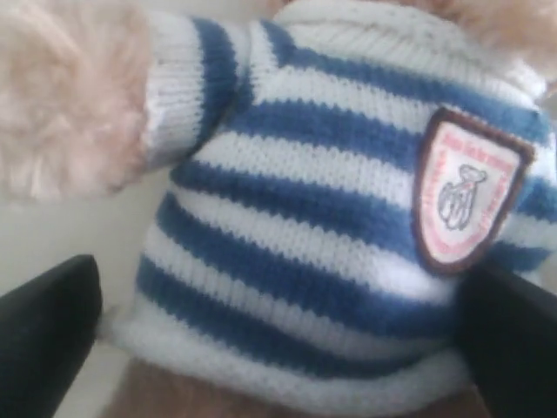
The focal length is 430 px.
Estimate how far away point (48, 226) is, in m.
0.152
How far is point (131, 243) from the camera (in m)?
0.157
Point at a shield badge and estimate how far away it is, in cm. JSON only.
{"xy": [474, 165], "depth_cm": 8.6}
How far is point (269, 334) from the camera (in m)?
0.086
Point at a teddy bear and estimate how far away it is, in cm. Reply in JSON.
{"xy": [357, 147], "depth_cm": 8.2}
